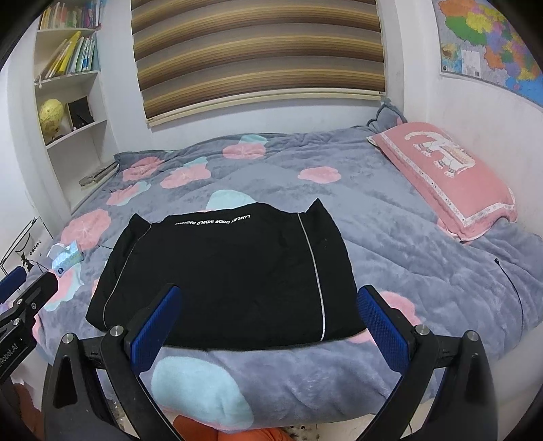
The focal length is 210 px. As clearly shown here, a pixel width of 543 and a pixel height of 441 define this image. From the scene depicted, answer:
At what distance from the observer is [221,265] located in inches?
12.33

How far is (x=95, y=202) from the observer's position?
0.65 metres

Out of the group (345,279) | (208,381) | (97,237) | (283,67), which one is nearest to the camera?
(208,381)

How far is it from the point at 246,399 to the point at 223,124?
3.308 ft

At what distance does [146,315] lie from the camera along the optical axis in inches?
2.95

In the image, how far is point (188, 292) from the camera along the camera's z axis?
0.27m

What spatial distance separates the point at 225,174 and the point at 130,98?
2.476 feet

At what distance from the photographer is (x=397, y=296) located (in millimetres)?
253

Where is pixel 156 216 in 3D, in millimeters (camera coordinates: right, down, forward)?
(-290, -29, 487)

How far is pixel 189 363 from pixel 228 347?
0.05 m

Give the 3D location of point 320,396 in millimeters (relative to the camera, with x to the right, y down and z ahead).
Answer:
(50, 166, 155)

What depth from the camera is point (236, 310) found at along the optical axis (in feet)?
0.81

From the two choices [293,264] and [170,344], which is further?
[293,264]

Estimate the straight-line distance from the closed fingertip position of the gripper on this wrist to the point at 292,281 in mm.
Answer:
155

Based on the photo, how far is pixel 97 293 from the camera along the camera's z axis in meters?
0.26

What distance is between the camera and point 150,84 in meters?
0.72

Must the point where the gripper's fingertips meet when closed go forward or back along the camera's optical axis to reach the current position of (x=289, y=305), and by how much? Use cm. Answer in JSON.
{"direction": "forward", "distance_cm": 11.7}

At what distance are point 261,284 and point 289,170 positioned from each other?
41.9 centimetres

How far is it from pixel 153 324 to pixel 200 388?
0.16 m

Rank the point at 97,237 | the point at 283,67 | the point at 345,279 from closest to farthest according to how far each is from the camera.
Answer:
the point at 345,279, the point at 97,237, the point at 283,67

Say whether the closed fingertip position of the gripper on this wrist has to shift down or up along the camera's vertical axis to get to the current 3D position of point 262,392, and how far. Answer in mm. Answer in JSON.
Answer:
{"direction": "down", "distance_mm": 129}

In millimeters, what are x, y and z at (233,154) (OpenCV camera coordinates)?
(-140, -281, 775)

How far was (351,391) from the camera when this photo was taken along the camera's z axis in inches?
5.92

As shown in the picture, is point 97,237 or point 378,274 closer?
point 378,274

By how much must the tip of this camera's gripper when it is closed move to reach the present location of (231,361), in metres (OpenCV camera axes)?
(-0.043, 0.111, 0.067)

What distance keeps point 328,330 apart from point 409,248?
0.21 m

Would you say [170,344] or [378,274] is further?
[378,274]
